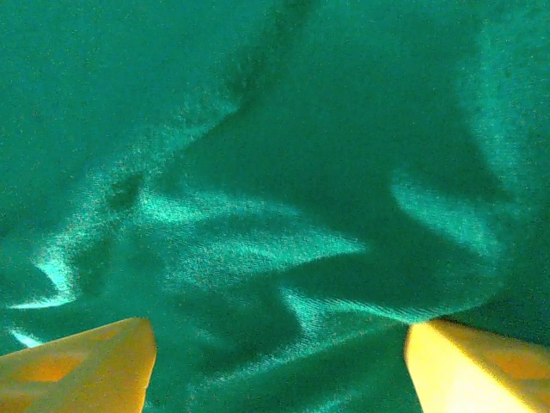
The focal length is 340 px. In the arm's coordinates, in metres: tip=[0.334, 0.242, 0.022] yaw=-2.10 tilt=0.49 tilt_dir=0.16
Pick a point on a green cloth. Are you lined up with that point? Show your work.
Green cloth: pixel (289, 181)
Where the gripper would land: (285, 329)
Offset right in the image ≈ 0.002 m
Offset up in the image ≈ 0.042 m
Image right, in the arm's axes = (cos(yaw), sin(yaw)) = (cos(-2.10), sin(-2.10)) = (-0.505, -0.863)
Image up, in the arm's axes = (-sin(yaw), cos(yaw)) = (0.863, -0.505)
Move = offset right × image right + offset up × image up = 0.002 × (-0.505, -0.863) + 0.042 × (0.863, -0.505) = (0.035, -0.023) m
New position = tip + move = (0.334, 0.242) + (0.035, -0.023) = (0.369, 0.219) m
Distance to move = √(0.035² + (-0.023)²) = 0.042 m
Lined up (within 0.02 m)? 0.042 ≥ 0.02, so no
